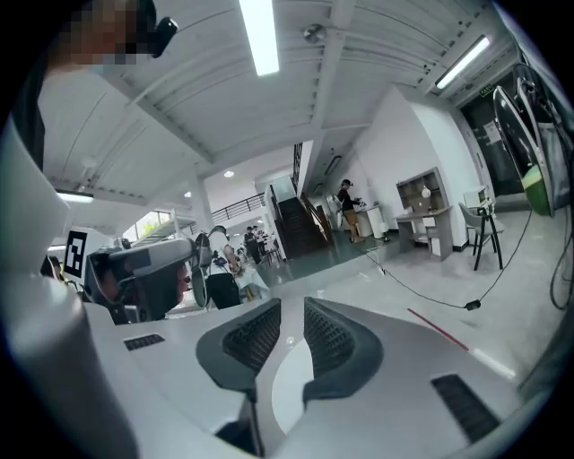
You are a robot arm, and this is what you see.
[INFO] range offset pixel (336,179) behind pixel (394,175) (metres): 3.0
[INFO] range offset pixel (276,228) behind pixel (298,298) (metres): 2.2
[INFO] range offset pixel (361,127) behind pixel (230,144) (metres): 0.4
[INFO] pixel (341,118) depth value (metres): 2.3
[INFO] Euclidean distance pixel (298,298) to pixel (276,228) (metres): 2.6
